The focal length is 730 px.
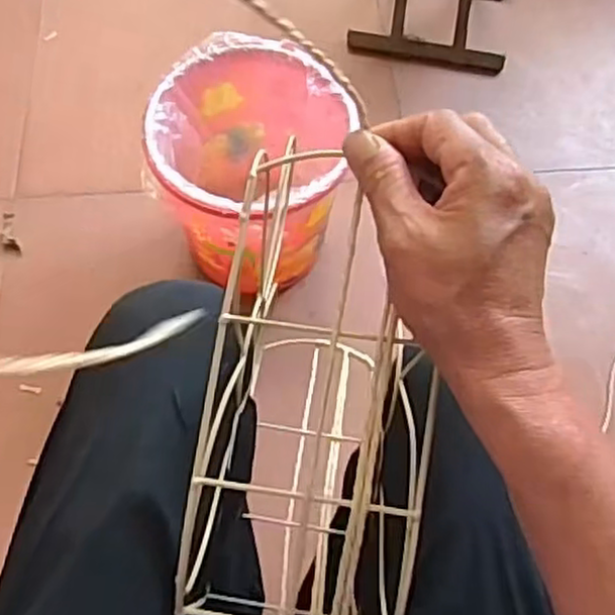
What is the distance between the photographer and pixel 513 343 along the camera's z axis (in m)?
0.32

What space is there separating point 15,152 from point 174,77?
1.227 ft

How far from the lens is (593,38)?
1.23 meters

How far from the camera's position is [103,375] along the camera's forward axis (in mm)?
480

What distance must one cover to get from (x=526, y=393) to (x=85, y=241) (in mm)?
819

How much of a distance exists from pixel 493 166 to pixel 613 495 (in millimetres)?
149

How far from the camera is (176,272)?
996mm

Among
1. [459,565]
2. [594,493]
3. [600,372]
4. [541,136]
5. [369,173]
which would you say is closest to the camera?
[594,493]

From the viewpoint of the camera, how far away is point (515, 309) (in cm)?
32.9

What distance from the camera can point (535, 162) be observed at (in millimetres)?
1125

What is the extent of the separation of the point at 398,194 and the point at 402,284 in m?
0.04

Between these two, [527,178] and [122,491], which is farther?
[122,491]

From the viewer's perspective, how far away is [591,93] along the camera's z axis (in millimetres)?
1168

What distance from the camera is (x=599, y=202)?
1.06 meters

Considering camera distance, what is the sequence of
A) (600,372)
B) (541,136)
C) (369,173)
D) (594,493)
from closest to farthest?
(594,493)
(369,173)
(600,372)
(541,136)

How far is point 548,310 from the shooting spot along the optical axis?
3.483 feet

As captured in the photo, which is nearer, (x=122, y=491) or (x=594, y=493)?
(x=594, y=493)

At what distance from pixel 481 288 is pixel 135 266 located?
74.9cm

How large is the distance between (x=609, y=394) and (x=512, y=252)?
719mm

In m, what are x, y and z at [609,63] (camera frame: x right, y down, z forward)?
(0.521, -0.422, 1.197)

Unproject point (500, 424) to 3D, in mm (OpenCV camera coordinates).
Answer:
(85, 50, 327)

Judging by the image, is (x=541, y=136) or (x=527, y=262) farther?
(x=541, y=136)

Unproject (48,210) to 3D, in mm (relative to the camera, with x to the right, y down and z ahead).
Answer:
(-369, -143, 1049)
